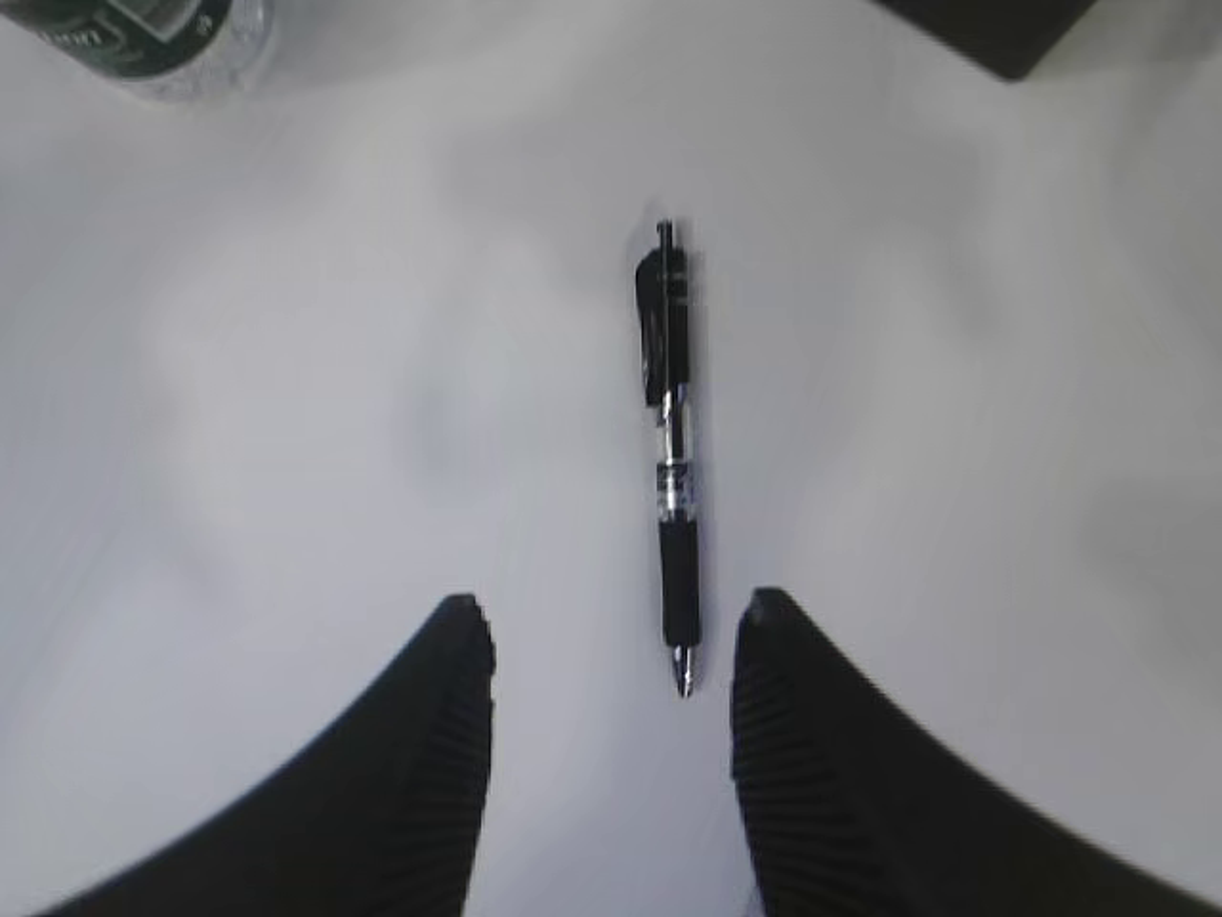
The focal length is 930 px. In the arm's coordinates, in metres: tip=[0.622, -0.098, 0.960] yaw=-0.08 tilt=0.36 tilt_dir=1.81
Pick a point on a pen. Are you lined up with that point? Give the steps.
Pen: at (663, 268)
Going straight down, the gripper lands at: (659, 456)
Error right in the image ≈ 0.000 m
Error up in the image ≈ 0.057 m
Image right, in the arm's axes = (cos(yaw), sin(yaw)) = (cos(-0.08), sin(-0.08)) = (0.997, -0.080)
Image up, in the arm's axes = (-sin(yaw), cos(yaw)) = (0.080, 0.997)
Move = error right * image right + error up * image up = 0.000 * (0.997, -0.080) + 0.057 * (0.080, 0.997) = (0.005, 0.057) m
Target = tip + move = (0.622, -0.098) + (0.005, 0.057) = (0.627, -0.041) m
Distance to move = sqrt(0.005^2 + 0.057^2) = 0.057 m
Lined up (within 0.02 m)? 0.057 >= 0.02, so no
